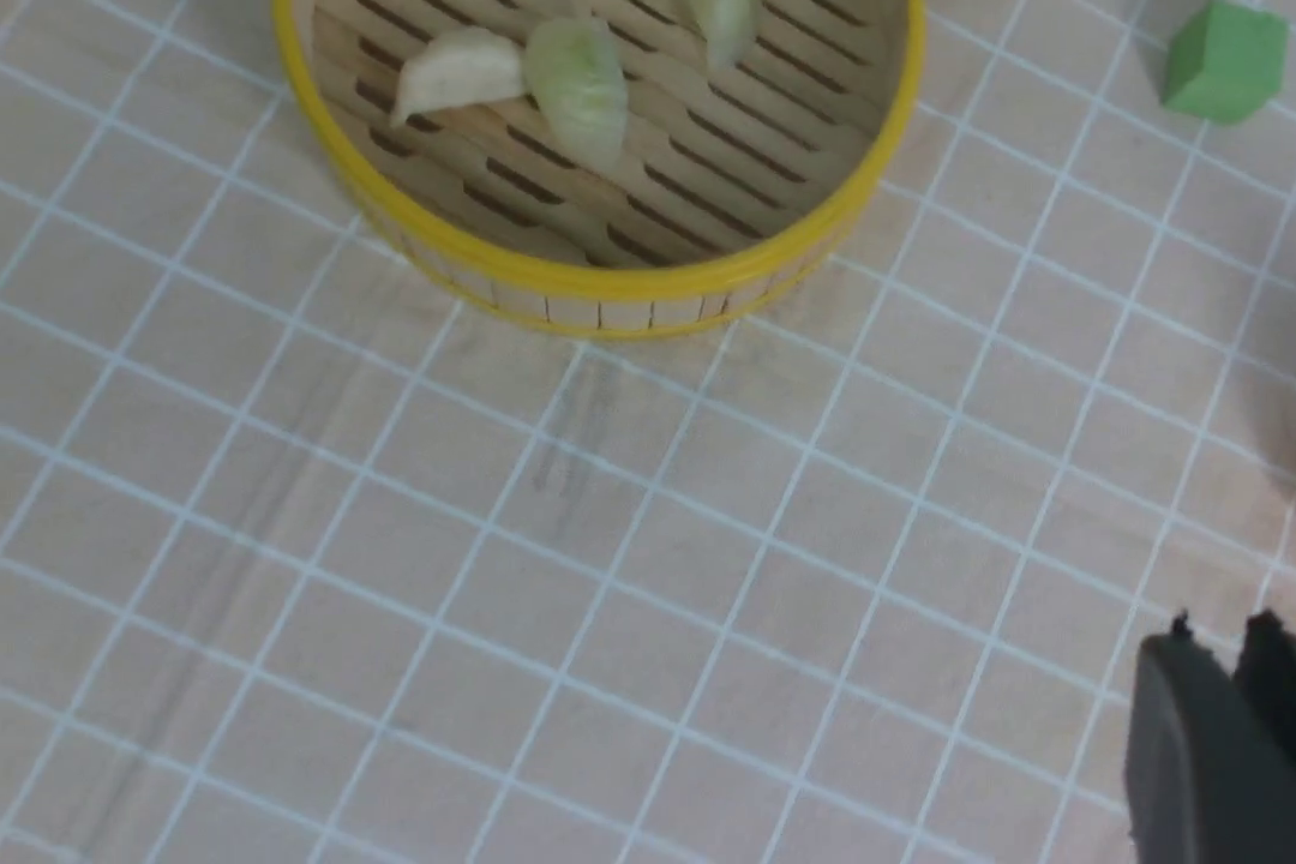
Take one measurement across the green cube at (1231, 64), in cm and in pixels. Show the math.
True size ≈ 4.8 cm
Edge pixels: (1170, 48), (1282, 78)
Size in the image = √((1282 - 1170)² + (78 - 48)²) = 116 px
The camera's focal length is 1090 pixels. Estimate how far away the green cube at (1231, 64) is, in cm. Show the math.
Distance from the camera = focal length · true size / size in the image = 1090 · 4.8 / 116 = 45.1 cm
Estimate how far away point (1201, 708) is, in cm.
9.3
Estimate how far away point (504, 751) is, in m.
0.39
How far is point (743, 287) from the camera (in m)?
0.39
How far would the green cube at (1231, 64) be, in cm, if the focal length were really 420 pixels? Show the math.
Distance from the camera = focal length · true size / size in the image = 420 · 4.8 / 116 = 17.4 cm
